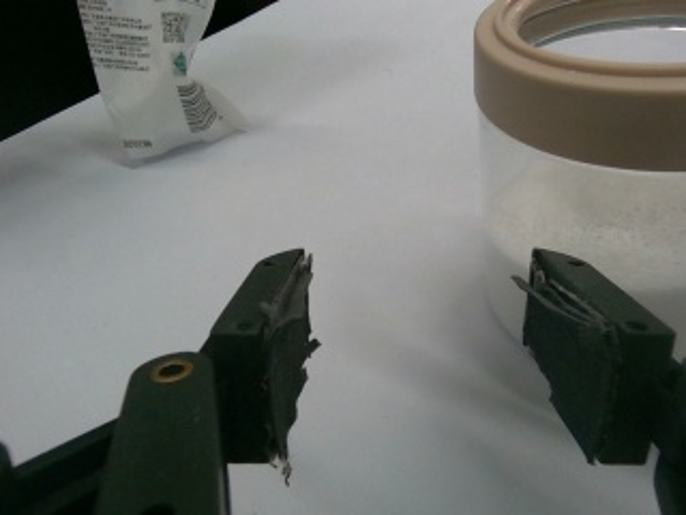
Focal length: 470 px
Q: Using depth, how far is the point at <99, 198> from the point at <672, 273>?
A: About 289mm.
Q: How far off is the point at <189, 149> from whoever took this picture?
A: 309mm, roughly.
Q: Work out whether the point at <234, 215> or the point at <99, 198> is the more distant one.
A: The point at <99, 198>.
